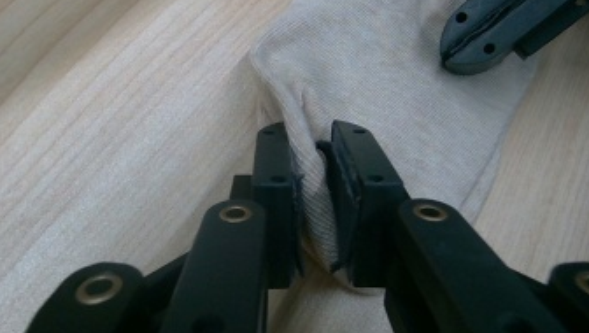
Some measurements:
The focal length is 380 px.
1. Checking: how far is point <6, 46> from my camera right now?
About 115 mm
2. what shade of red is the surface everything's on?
Not red, it's light wood-toned.
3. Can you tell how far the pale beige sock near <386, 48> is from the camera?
About 123 mm
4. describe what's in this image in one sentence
Dark gripper jaws are pinching a piece of pale greyish-beige fabric on a light wood-grain surface, with another dark jointed tool tip at the upper right.
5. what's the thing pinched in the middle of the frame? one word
Fabric
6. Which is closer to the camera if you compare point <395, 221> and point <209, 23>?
Point <395, 221>
